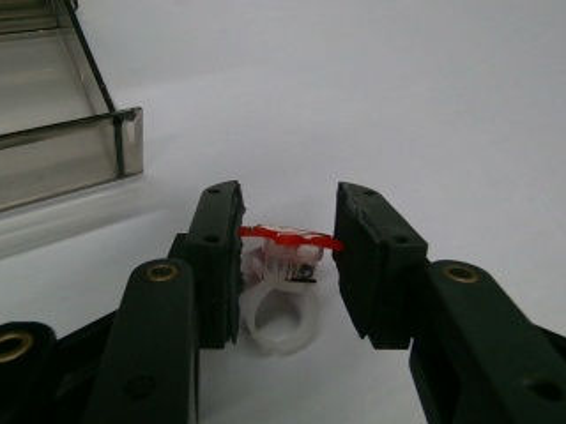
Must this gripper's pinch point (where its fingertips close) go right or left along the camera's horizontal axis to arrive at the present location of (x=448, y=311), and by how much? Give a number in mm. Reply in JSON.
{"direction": "right", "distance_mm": 23}

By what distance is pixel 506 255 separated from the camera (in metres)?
0.144

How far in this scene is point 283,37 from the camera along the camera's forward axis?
16.6cm

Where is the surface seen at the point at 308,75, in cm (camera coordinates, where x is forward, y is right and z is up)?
(15.9, 1.0, 5.7)

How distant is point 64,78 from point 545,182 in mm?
195

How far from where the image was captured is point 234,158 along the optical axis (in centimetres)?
12.9

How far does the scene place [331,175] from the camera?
0.452 ft

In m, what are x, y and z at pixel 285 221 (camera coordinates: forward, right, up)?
(0.123, 0.001, -0.003)

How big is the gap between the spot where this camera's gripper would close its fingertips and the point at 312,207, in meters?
0.019

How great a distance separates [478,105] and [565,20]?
5.37 inches

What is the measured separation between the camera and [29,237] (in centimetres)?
9.8

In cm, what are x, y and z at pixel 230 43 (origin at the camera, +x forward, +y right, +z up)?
(15.5, -2.1, 6.9)

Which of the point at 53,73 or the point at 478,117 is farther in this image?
the point at 478,117

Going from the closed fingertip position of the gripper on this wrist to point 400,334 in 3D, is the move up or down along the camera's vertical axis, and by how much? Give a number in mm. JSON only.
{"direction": "down", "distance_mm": 20}

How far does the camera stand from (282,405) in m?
0.098

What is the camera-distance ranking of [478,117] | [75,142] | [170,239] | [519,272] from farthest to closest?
[478,117], [519,272], [170,239], [75,142]

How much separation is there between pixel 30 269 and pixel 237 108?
0.277 ft

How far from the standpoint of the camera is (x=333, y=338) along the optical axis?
110mm

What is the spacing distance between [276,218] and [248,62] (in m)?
0.070

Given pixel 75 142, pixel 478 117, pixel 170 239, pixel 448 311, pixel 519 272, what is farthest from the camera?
pixel 478 117

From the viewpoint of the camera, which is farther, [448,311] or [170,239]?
[170,239]

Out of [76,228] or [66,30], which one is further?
[66,30]

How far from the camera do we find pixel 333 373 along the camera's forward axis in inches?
4.16

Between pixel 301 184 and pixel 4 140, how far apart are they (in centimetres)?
8.5

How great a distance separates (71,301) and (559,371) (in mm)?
100

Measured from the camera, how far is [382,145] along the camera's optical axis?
15.2 centimetres

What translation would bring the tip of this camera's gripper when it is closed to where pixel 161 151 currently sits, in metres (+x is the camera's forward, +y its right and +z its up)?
(0.009, -0.043, 0.026)
